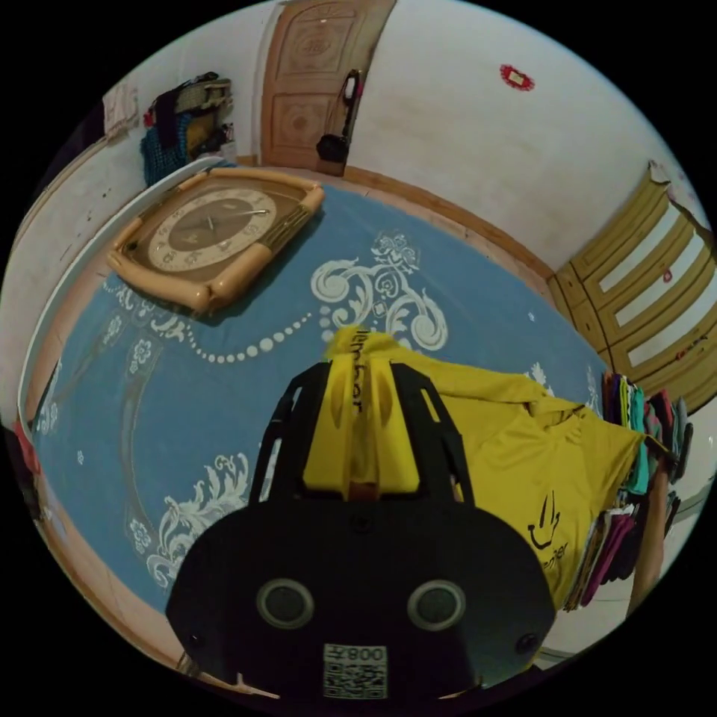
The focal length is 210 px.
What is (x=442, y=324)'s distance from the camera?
0.443 m

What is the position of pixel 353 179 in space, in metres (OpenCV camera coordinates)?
(-0.112, -2.269, 2.002)

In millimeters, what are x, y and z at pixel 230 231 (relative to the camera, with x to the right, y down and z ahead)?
(-300, -301, 365)

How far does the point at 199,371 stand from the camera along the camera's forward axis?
29.5 centimetres

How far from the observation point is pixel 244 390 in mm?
306

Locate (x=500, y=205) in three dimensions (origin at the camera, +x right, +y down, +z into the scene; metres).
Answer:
(1.612, -1.856, 1.727)

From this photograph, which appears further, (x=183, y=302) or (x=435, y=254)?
(x=435, y=254)

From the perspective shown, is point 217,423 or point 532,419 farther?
point 532,419

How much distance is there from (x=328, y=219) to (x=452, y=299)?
1.285ft

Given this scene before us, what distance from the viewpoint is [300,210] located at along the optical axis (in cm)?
36.6

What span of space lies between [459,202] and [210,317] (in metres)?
2.824

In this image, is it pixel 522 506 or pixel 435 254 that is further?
pixel 435 254

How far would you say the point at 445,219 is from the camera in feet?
6.989

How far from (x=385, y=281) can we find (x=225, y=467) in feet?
1.542

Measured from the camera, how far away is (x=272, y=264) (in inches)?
15.80

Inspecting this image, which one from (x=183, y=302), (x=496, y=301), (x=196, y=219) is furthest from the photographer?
(x=496, y=301)

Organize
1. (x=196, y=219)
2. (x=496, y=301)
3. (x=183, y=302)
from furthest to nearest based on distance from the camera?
1. (x=496, y=301)
2. (x=196, y=219)
3. (x=183, y=302)

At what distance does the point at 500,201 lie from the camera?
1.679 m

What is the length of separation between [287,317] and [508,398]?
0.483 meters

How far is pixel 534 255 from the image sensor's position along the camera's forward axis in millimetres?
2065

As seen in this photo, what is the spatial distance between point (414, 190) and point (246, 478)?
2917 mm

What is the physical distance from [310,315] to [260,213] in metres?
0.318

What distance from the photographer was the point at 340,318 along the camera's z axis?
0.391 metres
